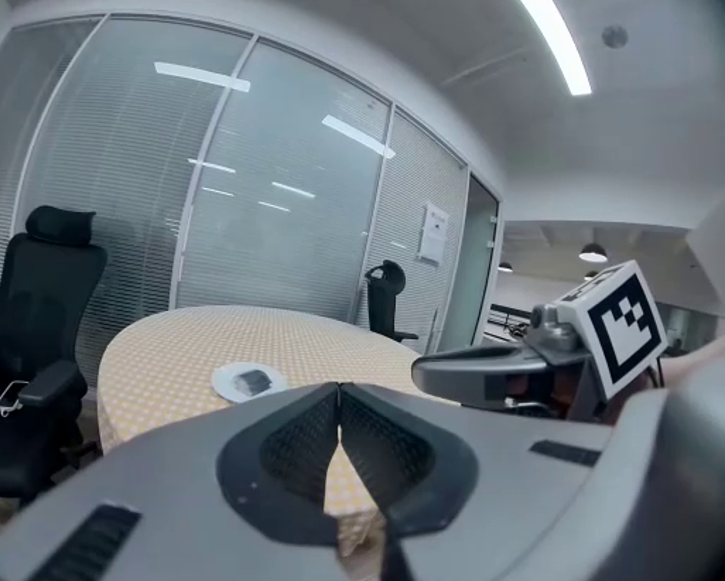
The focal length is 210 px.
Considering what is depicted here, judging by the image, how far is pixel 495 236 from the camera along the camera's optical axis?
2.540 metres

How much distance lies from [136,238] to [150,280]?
223mm

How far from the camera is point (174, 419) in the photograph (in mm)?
217

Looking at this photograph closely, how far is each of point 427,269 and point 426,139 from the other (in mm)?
1116

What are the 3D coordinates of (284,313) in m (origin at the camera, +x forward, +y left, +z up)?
(0.984, 0.374, -0.113)

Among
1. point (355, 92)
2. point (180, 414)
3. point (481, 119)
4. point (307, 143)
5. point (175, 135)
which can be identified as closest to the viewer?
point (180, 414)

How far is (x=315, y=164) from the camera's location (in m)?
1.099

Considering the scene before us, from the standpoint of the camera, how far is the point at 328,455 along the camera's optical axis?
8.6cm

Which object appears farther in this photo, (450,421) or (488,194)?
(488,194)

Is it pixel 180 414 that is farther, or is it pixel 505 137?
pixel 505 137

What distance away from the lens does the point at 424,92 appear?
148.4 centimetres

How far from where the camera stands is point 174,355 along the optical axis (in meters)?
0.364

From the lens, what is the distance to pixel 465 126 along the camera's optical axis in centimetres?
187.5

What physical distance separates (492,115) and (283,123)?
289.2cm

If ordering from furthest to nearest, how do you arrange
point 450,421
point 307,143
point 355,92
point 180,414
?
1. point 355,92
2. point 307,143
3. point 180,414
4. point 450,421

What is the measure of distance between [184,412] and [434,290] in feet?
6.272

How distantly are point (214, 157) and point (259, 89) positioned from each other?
0.494 meters

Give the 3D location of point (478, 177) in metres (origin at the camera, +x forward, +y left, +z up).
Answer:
(2.092, -1.314, 1.224)

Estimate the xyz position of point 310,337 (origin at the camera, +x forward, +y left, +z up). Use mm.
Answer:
(751, 187, -172)

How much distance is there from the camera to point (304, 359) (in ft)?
1.844

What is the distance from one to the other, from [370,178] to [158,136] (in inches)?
49.63

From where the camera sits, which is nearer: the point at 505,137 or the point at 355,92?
the point at 355,92

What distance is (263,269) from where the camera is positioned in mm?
1054
